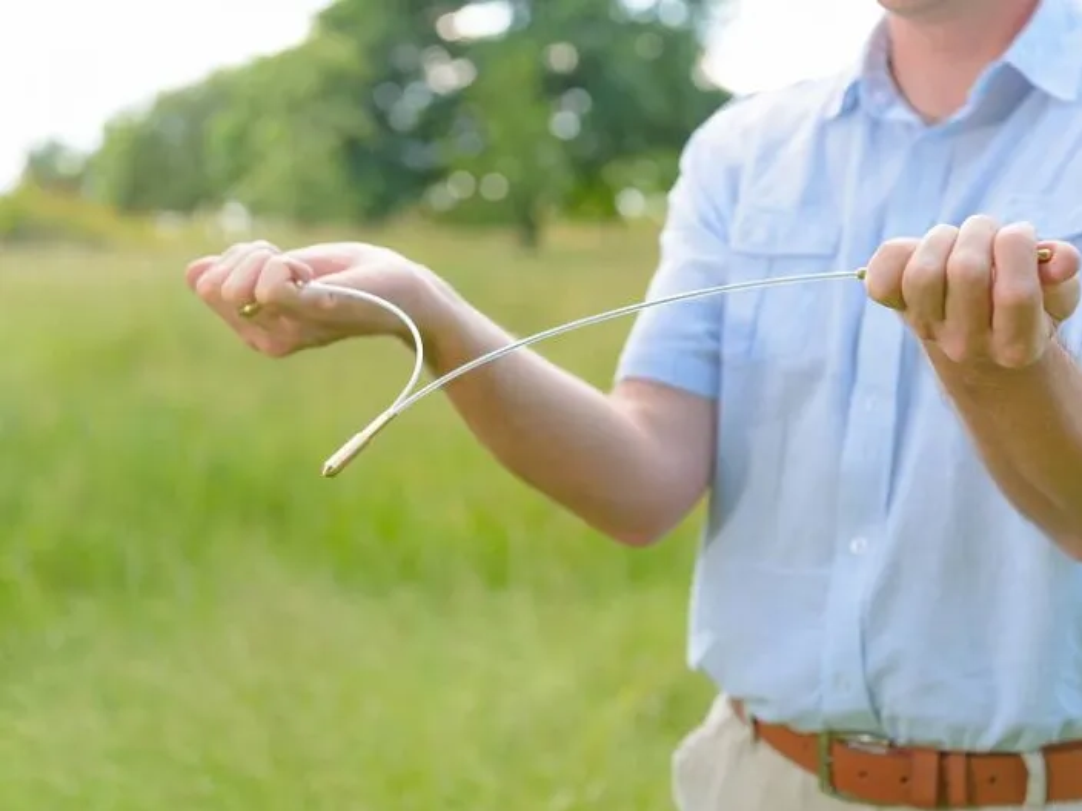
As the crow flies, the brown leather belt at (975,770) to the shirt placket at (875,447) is 27 centimeters.
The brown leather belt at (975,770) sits 180 centimeters from the camera.
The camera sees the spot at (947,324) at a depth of 145 centimeters.
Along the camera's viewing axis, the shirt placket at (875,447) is 180 centimeters out.
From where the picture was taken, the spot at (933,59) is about 184 centimeters away.
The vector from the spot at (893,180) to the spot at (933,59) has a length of 10 centimeters.
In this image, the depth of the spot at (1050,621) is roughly 175 centimeters.
